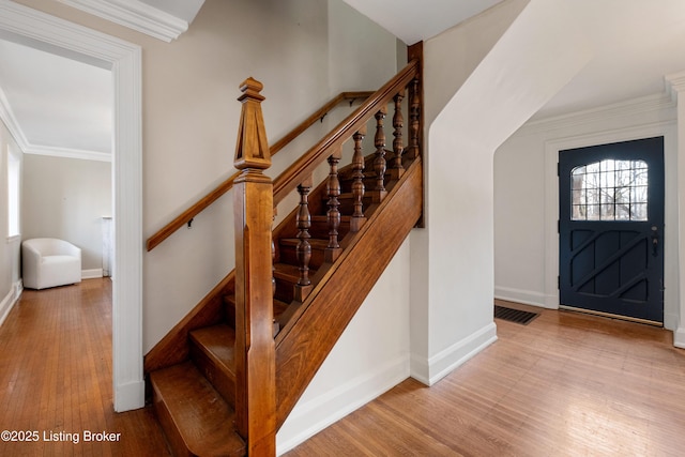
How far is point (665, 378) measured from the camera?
7.26 ft

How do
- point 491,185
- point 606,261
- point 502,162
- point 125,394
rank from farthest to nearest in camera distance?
point 502,162 → point 606,261 → point 491,185 → point 125,394

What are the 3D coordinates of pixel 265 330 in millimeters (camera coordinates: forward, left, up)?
(1309, 325, -432)

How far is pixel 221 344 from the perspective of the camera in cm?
179

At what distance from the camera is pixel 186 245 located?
205 cm

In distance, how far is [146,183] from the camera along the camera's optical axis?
1.88 metres

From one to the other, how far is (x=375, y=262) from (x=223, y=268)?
3.62 ft

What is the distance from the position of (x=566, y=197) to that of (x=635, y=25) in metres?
2.13

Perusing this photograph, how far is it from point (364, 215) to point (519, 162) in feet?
10.9

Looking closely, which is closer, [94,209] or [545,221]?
[545,221]

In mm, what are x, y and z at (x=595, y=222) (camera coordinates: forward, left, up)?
(3617, -2970, 75)

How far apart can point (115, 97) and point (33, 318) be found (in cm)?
327

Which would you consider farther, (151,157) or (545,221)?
(545,221)

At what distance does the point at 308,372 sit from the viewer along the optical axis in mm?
1550

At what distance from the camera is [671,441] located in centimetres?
158

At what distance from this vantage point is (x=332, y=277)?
162cm

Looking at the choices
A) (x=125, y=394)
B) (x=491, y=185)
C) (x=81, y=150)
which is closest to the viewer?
(x=125, y=394)

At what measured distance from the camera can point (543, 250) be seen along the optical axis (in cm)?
395

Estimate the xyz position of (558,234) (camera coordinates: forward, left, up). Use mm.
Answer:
(3857, -2698, -80)

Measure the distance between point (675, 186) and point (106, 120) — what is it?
6.83 meters

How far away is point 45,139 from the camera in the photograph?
205 inches

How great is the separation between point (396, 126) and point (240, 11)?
4.90 feet

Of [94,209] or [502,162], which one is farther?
[94,209]
